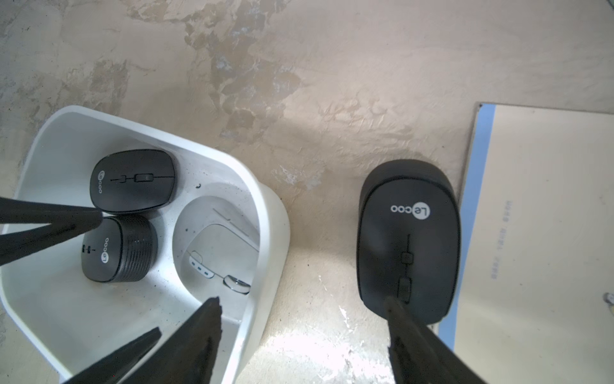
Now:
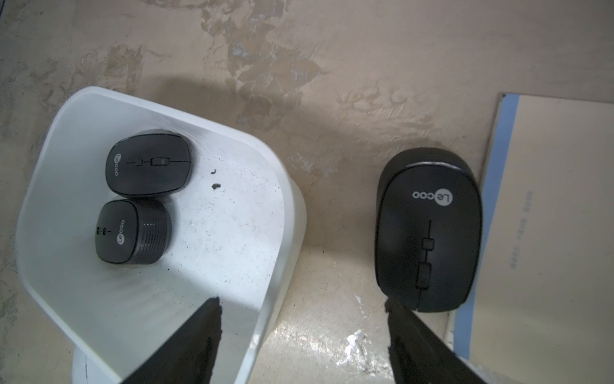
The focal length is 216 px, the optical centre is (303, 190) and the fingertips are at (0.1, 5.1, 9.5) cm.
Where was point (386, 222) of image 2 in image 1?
[366, 236]
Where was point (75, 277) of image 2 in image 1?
[59, 298]
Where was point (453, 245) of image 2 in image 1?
[432, 259]
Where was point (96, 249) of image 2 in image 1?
[81, 267]
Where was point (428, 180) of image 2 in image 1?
[406, 193]
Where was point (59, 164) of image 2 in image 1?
[42, 183]
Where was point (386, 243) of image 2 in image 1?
[367, 257]
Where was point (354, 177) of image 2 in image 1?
[337, 189]
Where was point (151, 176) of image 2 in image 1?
[134, 193]
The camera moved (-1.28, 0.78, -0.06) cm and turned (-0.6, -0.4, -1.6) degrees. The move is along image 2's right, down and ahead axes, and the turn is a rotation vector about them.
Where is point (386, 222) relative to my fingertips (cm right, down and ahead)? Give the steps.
In image 1: (366, 236)
Lens distortion: small
Corrected for the turn = (366, 236) rotated by (0.6, 0.4, 1.6) degrees = (366, 235)
Parallax in x = 366 - 386 = -20 px
Pixels from centre = 366 - 303 = 63 px
Depth = (focal length * move right - pixels from centre * move ahead) / parallax = (216 * (-1.28) - 63 * (-0.06)) / (-20) = (-276.48 - (-3.78)) / (-20) = -272.7 / (-20) = 13.6 cm
Right of the camera = (x - centre x) * depth / focal length = (386 - 303) * 13.6 / 216 = 5.2 cm
Down from the camera = (y - centre y) * depth / focal length = (222 - 190) * 13.6 / 216 = 2.0 cm
Offset = (right, down, depth) - fingertips = (5.2, 2.0, 13.6) - (0.1, 5.1, 9.5) = (5.1, -3.1, 4.1) cm
If I closed now, would that point be between the fingertips? no
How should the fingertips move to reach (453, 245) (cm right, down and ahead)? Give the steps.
In image 1: (432, 259)
Lens distortion: small
Corrected for the turn = (432, 259) rotated by (0.6, 0.4, 1.6) degrees = (432, 260)
Parallax in x = 432 - 453 = -21 px
Pixels from centre = 432 - 303 = 129 px
Depth = (focal length * move right - pixels from centre * move ahead) / parallax = (216 * (-1.28) - 129 * (-0.06)) / (-21) = (-276.48 - (-7.74)) / (-21) = -268.74 / (-21) = 12.8 cm
Right of the camera ~ 8.9 cm
Down from the camera ~ 3.1 cm
Offset = (right, down, depth) - fingertips = (8.9, 3.1, 12.8) - (0.1, 5.1, 9.5) = (8.8, -2.0, 3.3) cm
If I closed now, would that point be between the fingertips? no
